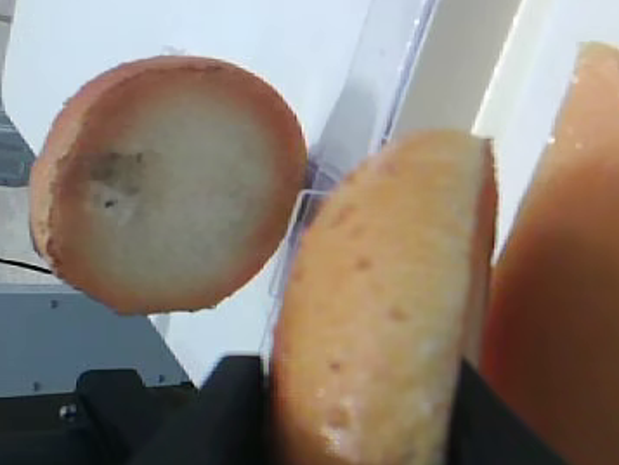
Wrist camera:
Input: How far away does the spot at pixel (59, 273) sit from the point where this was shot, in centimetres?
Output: I'd say 27.9 cm.
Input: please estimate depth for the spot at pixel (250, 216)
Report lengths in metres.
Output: It's about 0.307 m away.
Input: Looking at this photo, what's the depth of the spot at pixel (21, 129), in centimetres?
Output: About 61.3 cm from the camera.
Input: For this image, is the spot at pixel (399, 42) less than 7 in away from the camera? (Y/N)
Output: N.
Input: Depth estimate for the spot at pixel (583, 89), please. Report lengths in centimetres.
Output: Around 15.9 cm.
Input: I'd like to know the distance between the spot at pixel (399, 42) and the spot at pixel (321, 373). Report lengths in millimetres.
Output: They're about 208 mm apart.
